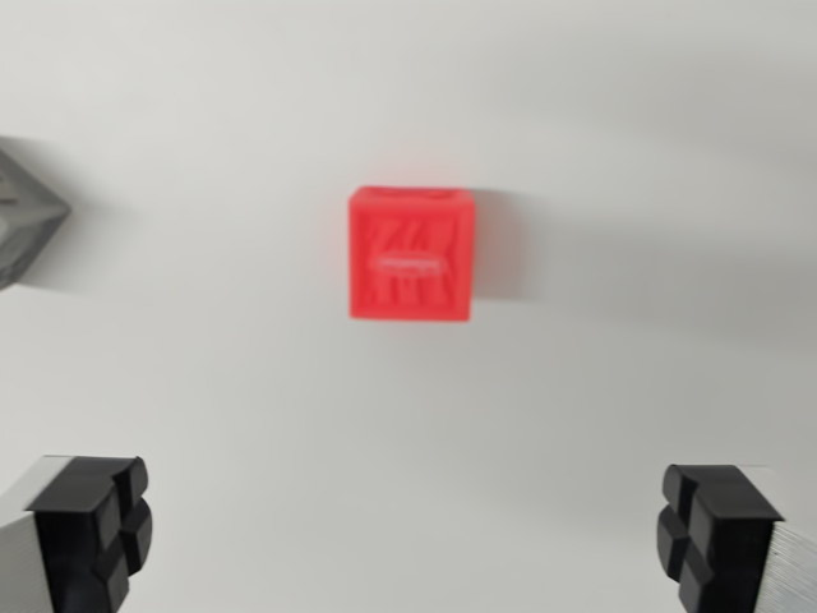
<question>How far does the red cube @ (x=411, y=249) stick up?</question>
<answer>around 53 millimetres</answer>
